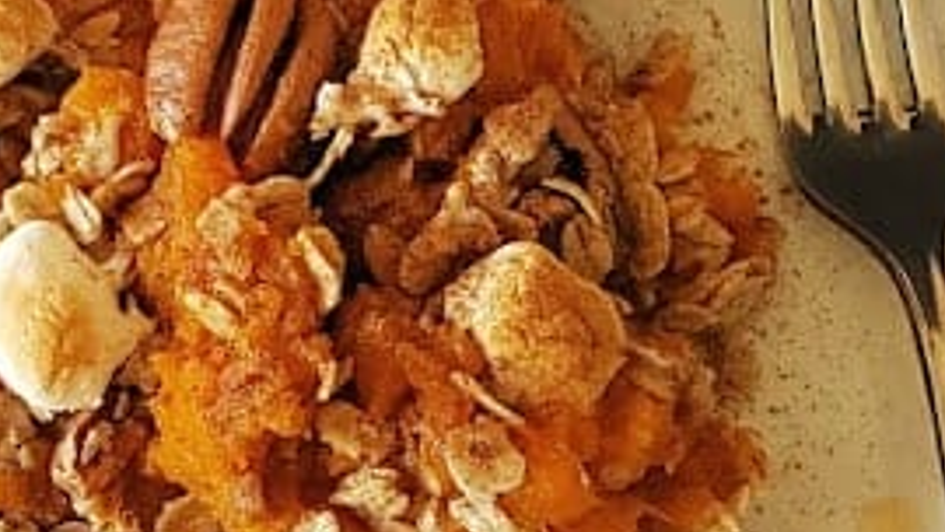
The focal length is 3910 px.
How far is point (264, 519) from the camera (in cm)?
45.9
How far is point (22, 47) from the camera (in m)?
0.467
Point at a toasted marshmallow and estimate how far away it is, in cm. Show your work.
Position in the image: (47, 320)
Endpoints: (8, 232), (89, 404)
Size in pixels = sqrt((89 - 8)^2 + (404 - 232)^2) = 190 px
Actual size: about 2.2 cm
Distance from the camera = focal length * actual size / size in pixels = 3910 * 2.2 / 190 = 45.3 cm
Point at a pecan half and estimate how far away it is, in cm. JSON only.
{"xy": [243, 57], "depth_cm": 46.5}
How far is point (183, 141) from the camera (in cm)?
46.4
